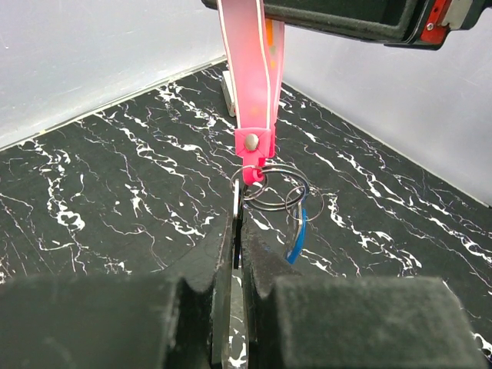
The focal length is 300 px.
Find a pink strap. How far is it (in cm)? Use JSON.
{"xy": [254, 40], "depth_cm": 11.7}
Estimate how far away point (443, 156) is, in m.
0.590
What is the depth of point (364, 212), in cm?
49.3
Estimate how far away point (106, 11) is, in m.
0.491
